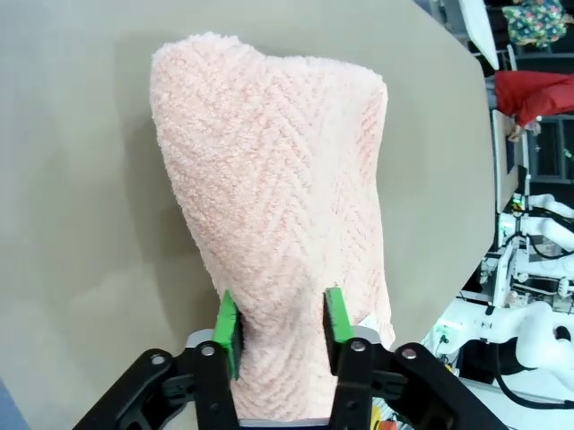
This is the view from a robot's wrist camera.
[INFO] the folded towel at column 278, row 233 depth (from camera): 0.142 metres.
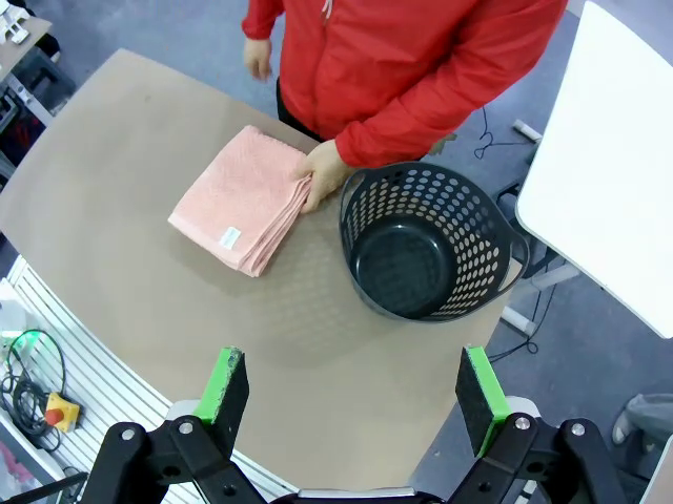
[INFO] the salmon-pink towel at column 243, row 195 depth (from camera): 0.680 metres.
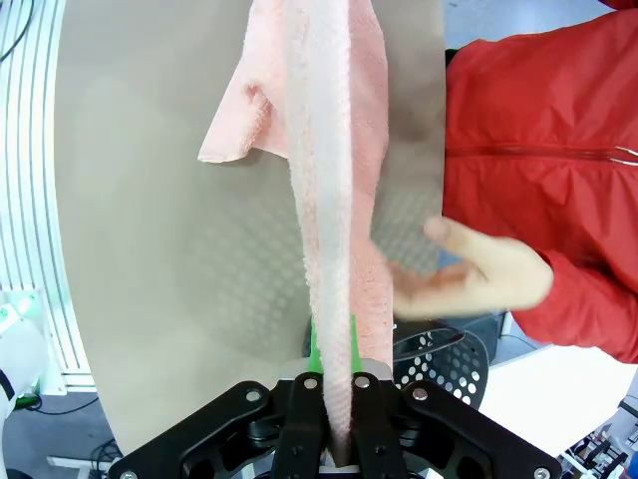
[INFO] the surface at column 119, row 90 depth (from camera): 0.401 metres.
